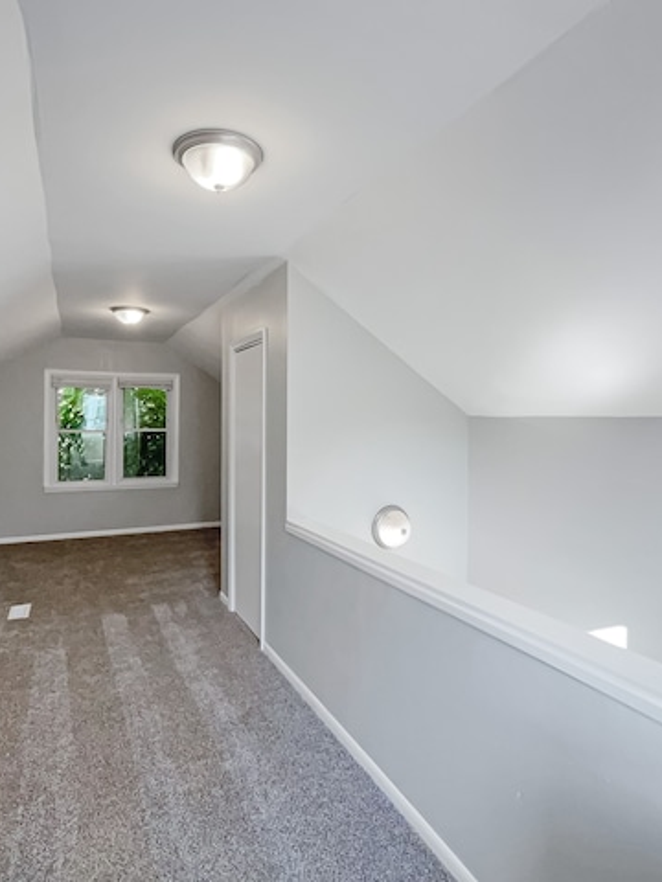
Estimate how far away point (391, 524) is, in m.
3.107
